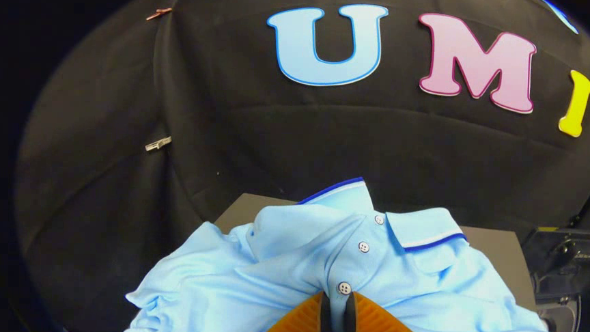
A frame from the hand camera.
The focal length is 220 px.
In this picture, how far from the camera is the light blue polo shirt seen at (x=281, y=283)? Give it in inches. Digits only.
5.5
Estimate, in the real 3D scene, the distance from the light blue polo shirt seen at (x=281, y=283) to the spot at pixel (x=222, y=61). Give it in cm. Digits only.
74.1
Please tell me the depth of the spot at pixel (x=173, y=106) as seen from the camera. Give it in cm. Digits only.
73.6
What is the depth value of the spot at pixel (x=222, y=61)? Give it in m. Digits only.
0.636
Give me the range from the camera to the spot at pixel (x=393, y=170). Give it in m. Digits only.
0.653
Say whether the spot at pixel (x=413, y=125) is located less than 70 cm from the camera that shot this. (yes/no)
yes
